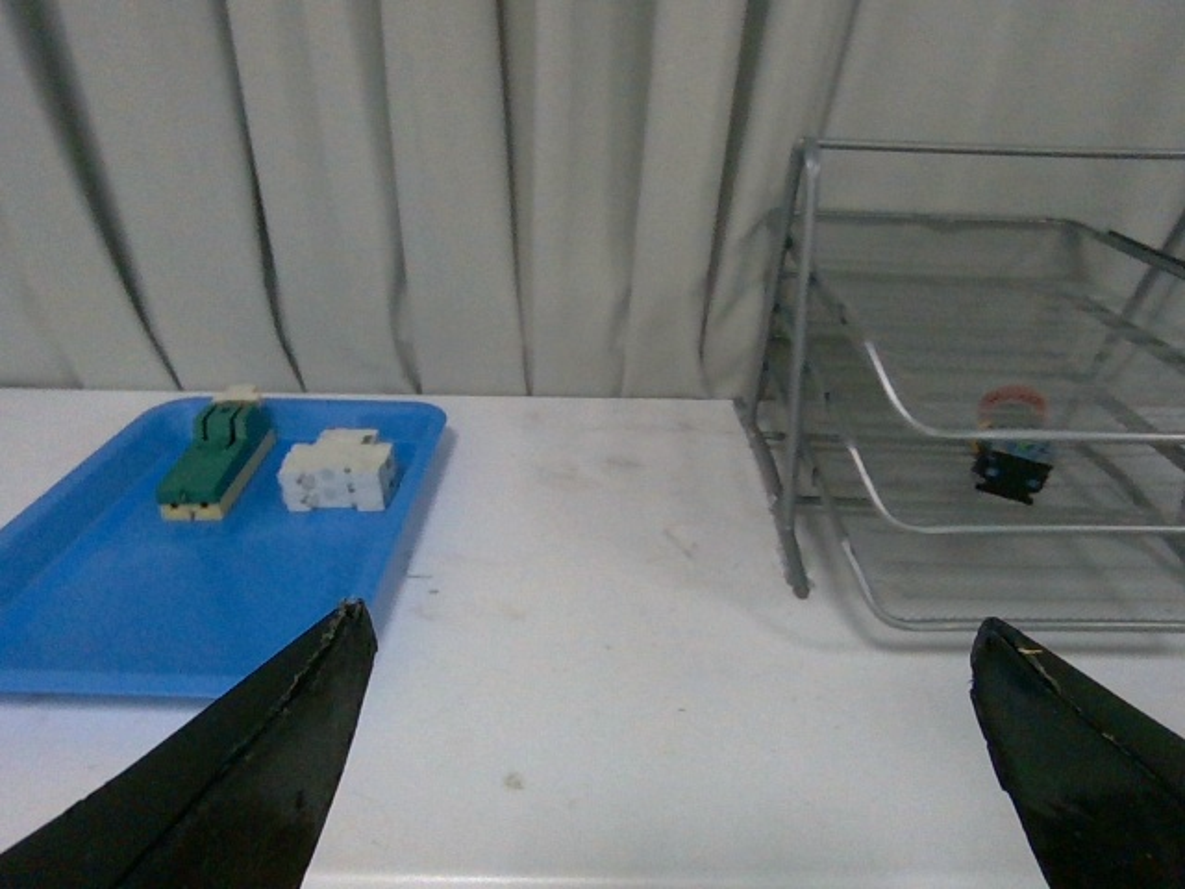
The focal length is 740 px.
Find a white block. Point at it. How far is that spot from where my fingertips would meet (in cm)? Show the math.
Where the fingertips would meet: at (656, 611), depth ≈ 10.2 cm
White block: at (334, 475), depth ≈ 56.5 cm
Ahead = object depth - fingertip depth = 56.5 - 10.2 = 46.3 cm
Right of the fingertips ≈ -20.6 cm
Down from the fingertips ≈ -0.6 cm
Straight-line distance = √(ahead² + right² + down²) = √(46.3² + (-20.6)² + (-0.6)²) = 50.7 cm
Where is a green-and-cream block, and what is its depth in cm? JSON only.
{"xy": [212, 460], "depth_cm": 58.5}
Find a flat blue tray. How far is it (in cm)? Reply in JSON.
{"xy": [110, 573], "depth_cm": 51.7}
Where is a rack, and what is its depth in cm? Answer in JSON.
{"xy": [800, 373], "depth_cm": 50.7}
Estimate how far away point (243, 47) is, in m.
0.56
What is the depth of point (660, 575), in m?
0.52
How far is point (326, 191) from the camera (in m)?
0.63
